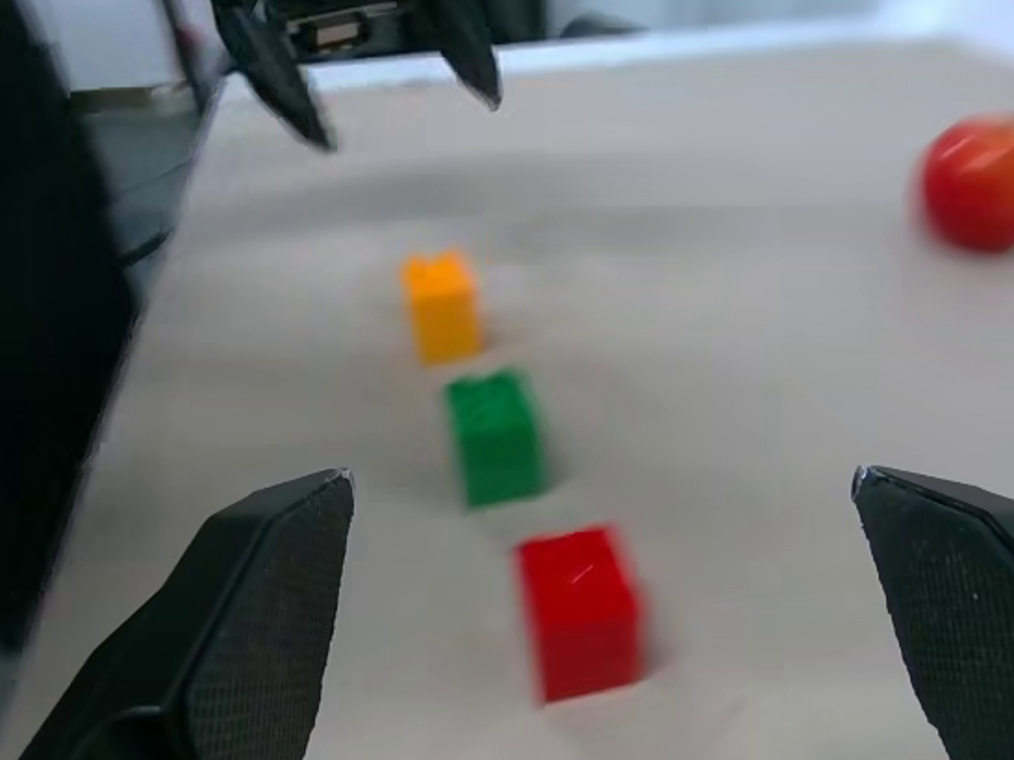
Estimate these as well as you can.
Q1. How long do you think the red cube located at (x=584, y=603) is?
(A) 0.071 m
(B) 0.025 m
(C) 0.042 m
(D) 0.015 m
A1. C

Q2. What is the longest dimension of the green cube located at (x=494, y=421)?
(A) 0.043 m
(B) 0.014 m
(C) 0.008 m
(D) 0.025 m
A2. A

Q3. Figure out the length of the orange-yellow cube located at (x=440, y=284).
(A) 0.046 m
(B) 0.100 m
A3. A

